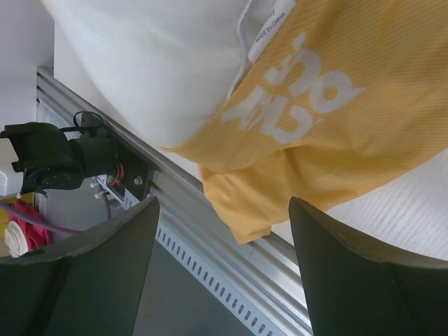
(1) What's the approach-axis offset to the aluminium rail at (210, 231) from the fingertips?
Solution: Only counting the approach direction, the aluminium rail at (210, 231) is forward of the fingertip plane by 8.8 centimetres.
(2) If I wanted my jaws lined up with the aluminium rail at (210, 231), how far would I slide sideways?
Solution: The lateral offset of the aluminium rail at (210, 231) from the gripper fingertips is 2.1 centimetres left.
